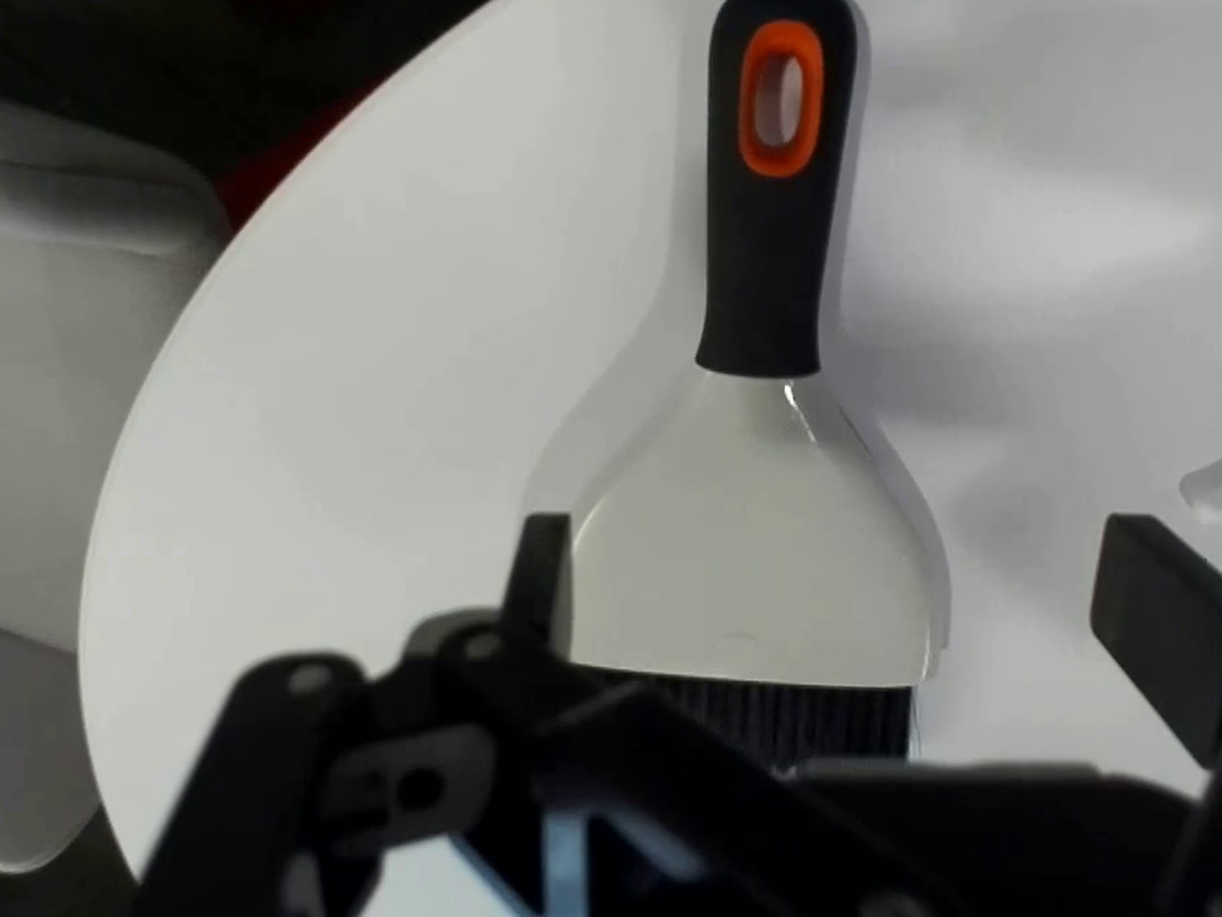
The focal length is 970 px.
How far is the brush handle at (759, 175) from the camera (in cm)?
25.9
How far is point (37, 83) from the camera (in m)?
1.103
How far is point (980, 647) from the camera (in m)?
0.369
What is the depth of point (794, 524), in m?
0.318
